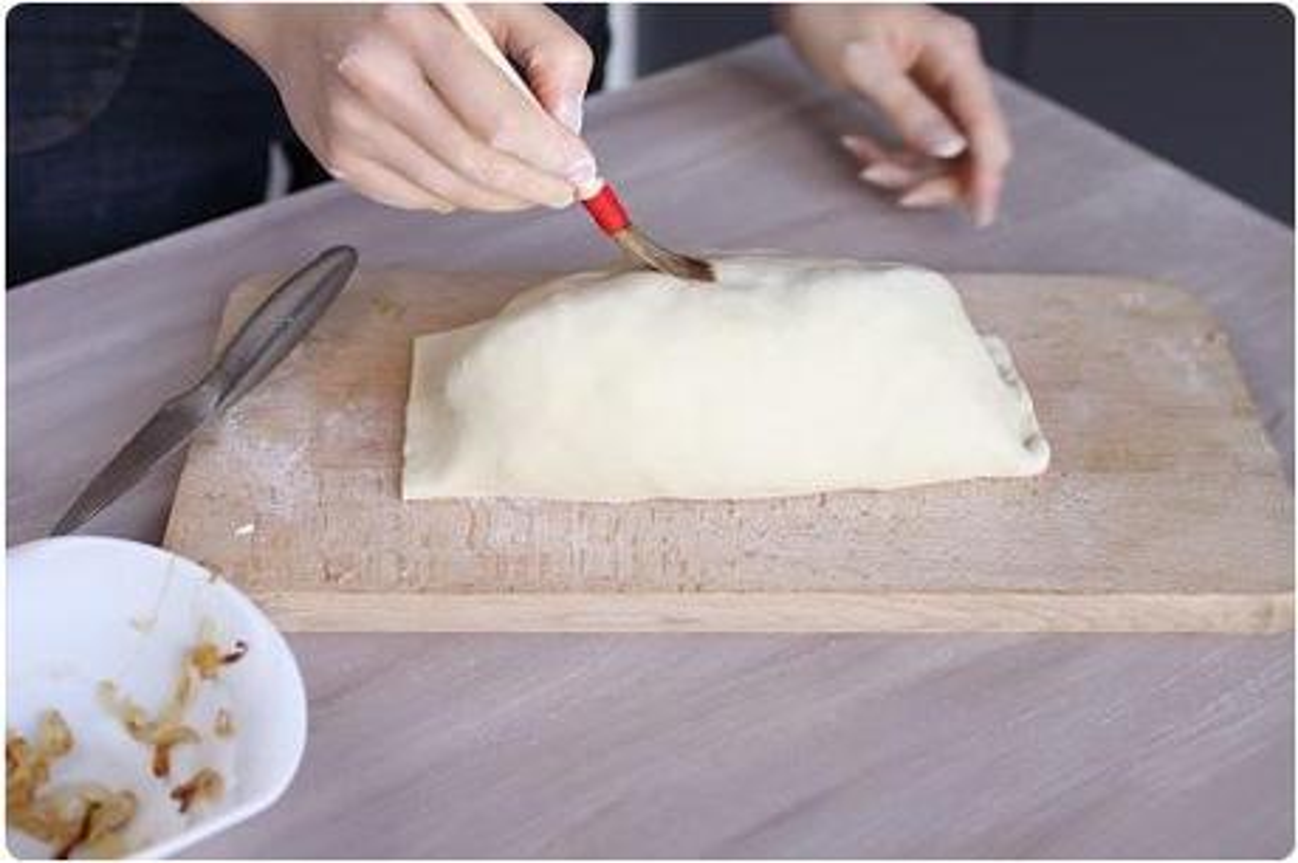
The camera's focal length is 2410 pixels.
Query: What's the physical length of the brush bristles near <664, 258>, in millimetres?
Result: 42 millimetres.
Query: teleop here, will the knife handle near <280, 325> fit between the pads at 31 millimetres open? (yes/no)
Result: Yes.
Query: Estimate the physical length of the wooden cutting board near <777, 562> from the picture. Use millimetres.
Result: 402 millimetres.
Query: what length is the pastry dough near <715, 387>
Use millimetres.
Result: 223 millimetres.
